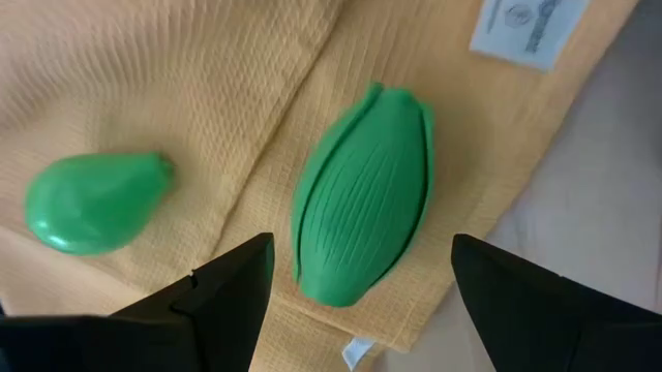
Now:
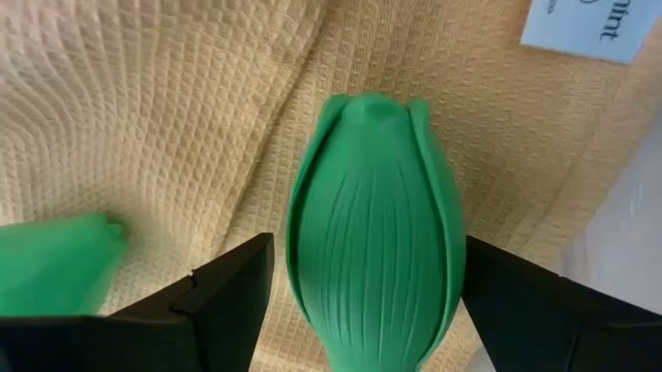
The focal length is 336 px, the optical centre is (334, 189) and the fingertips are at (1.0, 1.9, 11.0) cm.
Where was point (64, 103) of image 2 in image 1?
[148, 63]
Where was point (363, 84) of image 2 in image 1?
[360, 70]
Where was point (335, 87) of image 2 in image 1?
[340, 70]
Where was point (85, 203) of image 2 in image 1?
[146, 142]
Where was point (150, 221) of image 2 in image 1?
[192, 163]
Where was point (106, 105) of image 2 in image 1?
[176, 68]
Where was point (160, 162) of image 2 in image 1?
[208, 116]
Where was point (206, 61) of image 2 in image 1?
[252, 42]
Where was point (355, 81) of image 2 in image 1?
[354, 67]
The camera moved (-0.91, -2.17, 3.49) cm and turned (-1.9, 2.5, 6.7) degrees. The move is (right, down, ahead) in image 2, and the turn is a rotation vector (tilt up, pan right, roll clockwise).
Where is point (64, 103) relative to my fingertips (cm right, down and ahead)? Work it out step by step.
Same point in image 1: (148, 63)
Lens distortion: small
With the camera's turn undone = (148, 63) rotated by (1.9, -2.5, -6.7) degrees = (111, 71)
Shift in x = 111 - 64 = 47 px
Pixels from centre = 111 - 334 = -223 px
Depth = (focal length * move right - pixels from centre * move ahead) / shift = (336 * (-0.91) - (-223) * 3.49) / 47 = (-305.76 - (-778.27)) / 47 = 472.51 / 47 = 10.1 cm
Right of the camera = (x - centre x) * depth / focal length = (64 - 334) * 10.1 / 336 = -8.1 cm
Down from the camera = (y - centre y) * depth / focal length = (103 - 189) * 10.1 / 336 = -2.6 cm
Offset = (right, down, depth) - fingertips = (-8.1, -2.6, 10.1) - (1.0, 1.9, 11.0) = (-9.1, -4.5, -0.9) cm
Between the fingers? no
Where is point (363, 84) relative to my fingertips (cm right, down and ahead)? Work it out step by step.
Same point in image 1: (360, 70)
Lens distortion: small
With the camera's turn undone = (360, 70) rotated by (1.9, -2.5, -6.7) degrees = (331, 56)
Shift in x = 331 - 363 = -32 px
Pixels from centre = 331 - 334 = -3 px
Depth = (focal length * move right - pixels from centre * move ahead) / shift = (336 * (-0.91) - (-3) * 3.49) / (-32) = (-305.76 - (-10.47)) / (-32) = -295.29 / (-32) = 9.2 cm
Right of the camera = (x - centre x) * depth / focal length = (363 - 334) * 9.2 / 336 = 0.8 cm
Down from the camera = (y - centre y) * depth / focal length = (84 - 189) * 9.2 / 336 = -2.9 cm
Offset = (right, down, depth) - fingertips = (0.8, -2.9, 9.2) - (1.0, 1.9, 11.0) = (-0.2, -4.8, -1.8) cm
Between the fingers? no
